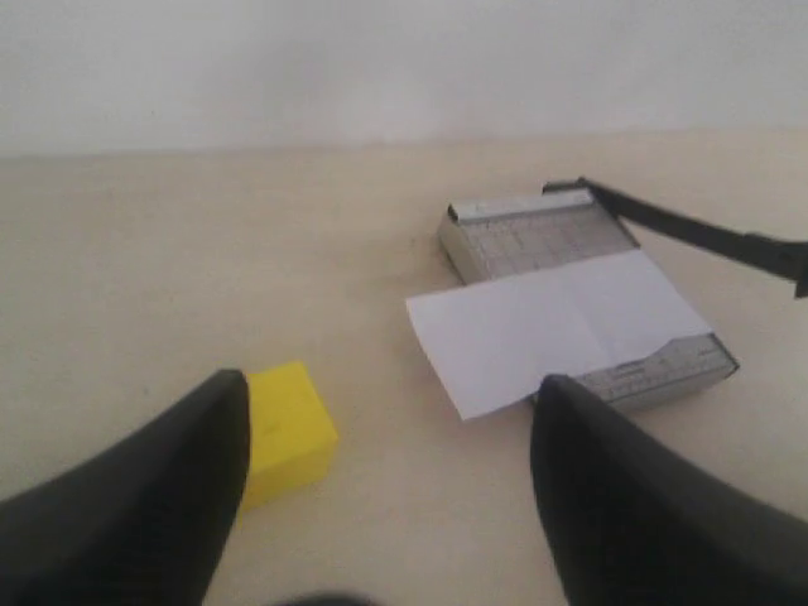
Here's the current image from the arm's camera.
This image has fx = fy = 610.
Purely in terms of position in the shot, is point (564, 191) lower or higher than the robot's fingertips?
Higher
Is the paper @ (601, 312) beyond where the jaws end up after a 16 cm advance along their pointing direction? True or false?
True
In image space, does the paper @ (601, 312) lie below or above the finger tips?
Above
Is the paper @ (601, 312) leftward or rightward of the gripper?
Right
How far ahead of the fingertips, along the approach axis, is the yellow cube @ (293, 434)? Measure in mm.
205 mm
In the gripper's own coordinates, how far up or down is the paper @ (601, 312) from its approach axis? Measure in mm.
145 mm down
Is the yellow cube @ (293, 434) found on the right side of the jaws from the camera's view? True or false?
False
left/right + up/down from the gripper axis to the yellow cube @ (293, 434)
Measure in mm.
58 mm to the left, 147 mm down
